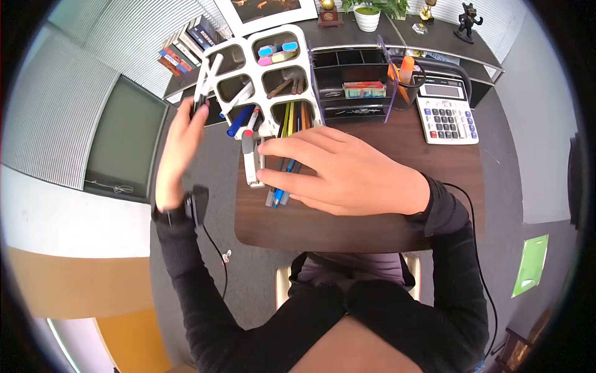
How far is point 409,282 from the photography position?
1.554ft

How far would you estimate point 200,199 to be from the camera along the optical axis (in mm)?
282

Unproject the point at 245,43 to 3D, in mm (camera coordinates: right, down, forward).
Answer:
(-82, -247, 271)

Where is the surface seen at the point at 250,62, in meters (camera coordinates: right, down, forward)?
(-0.076, -0.219, 0.297)

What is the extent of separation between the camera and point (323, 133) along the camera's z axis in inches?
6.71

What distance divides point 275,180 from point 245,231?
28.3cm

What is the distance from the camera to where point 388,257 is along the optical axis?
47.6 centimetres

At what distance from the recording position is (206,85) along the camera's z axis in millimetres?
242

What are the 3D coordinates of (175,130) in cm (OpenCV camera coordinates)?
(-16.1, -7.1, 22.2)

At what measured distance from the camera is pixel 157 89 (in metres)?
1.506

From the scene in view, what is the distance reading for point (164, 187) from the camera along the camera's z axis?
0.229 meters

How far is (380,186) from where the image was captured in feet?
0.518

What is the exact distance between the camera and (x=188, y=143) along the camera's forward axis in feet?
0.746

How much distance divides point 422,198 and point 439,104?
0.301m

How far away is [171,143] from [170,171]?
38 mm

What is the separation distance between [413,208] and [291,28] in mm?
320
